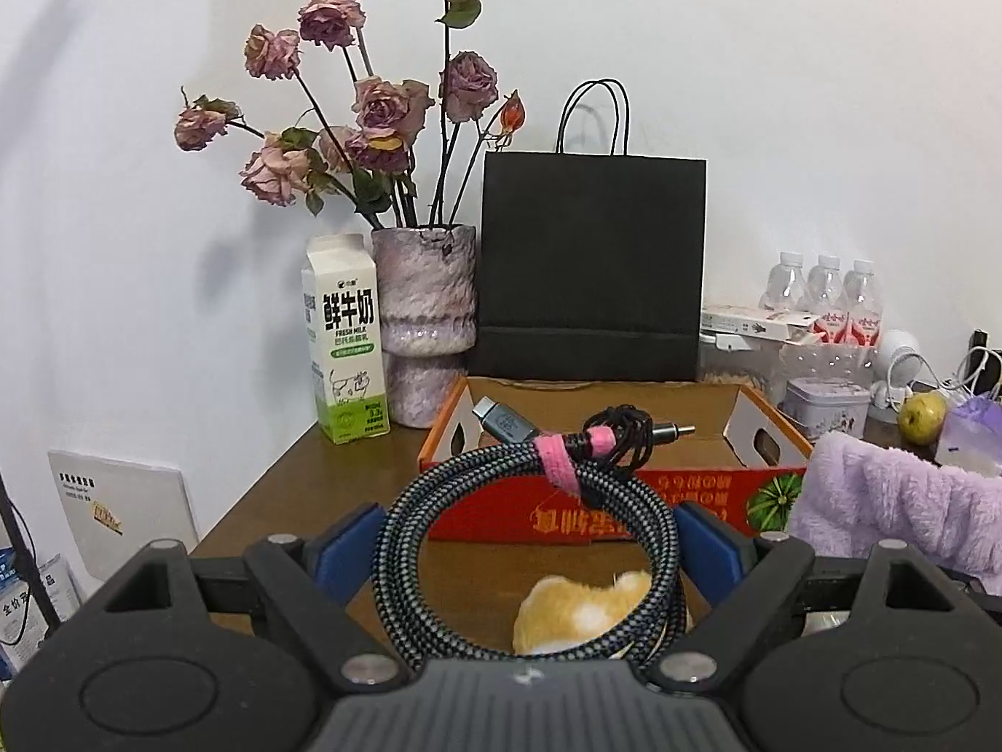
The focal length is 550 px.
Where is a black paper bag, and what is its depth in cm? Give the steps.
Location: (592, 270)
Endpoints: (481, 225), (704, 238)
Span in pixels = sqrt((704 - 481)^2 + (238 - 225)^2) = 223 px
Physical span ≈ 24.9 cm
Distance from the camera = focal length * physical span / span in pixels = 550 * 24.9 / 223 = 61.4 cm
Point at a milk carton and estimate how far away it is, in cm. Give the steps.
Location: (348, 343)
Endpoints: (336, 235), (353, 440)
Span in pixels = sqrt((353 - 336)^2 + (440 - 235)^2) = 206 px
Physical span ≈ 23.7 cm
Distance from the camera = focal length * physical span / span in pixels = 550 * 23.7 / 206 = 63.3 cm
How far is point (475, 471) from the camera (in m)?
0.159
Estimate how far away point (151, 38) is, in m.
0.608
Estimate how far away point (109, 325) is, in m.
0.749
